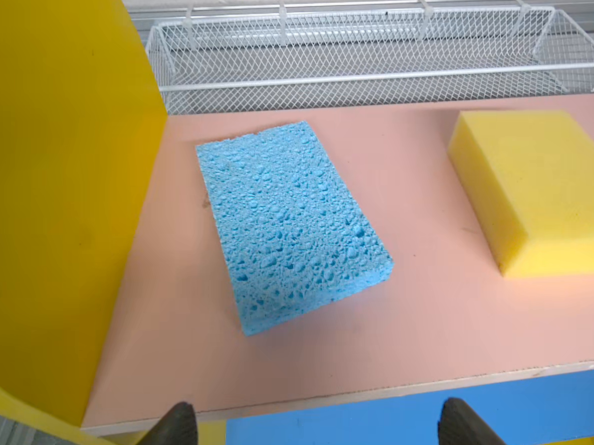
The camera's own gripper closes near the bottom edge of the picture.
What move in the gripper's own frame would carry the fingertips to the light blue sponge at (286,221)? Give it in centimetres.
=> 1.7 to the left; 1.4 up; 9.6 forward
